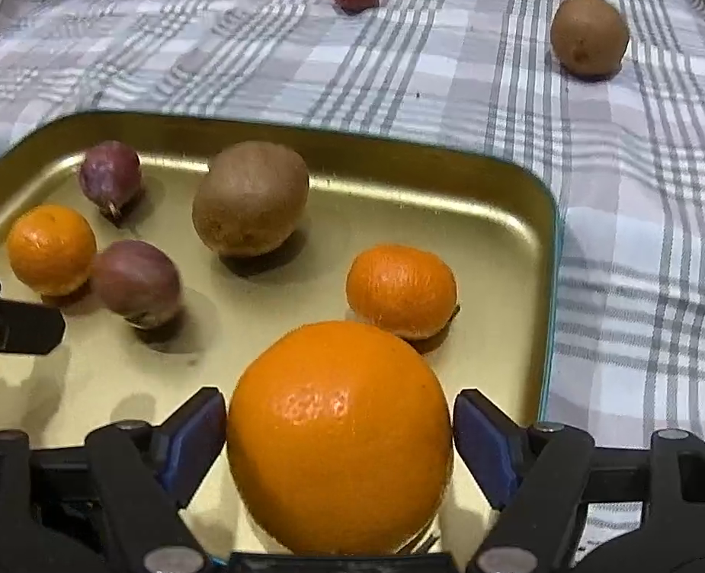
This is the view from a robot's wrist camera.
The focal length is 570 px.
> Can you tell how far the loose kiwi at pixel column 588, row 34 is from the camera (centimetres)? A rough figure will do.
around 31 cm
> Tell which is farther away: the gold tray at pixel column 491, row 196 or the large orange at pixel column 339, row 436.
the gold tray
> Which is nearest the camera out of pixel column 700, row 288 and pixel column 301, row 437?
pixel column 301, row 437
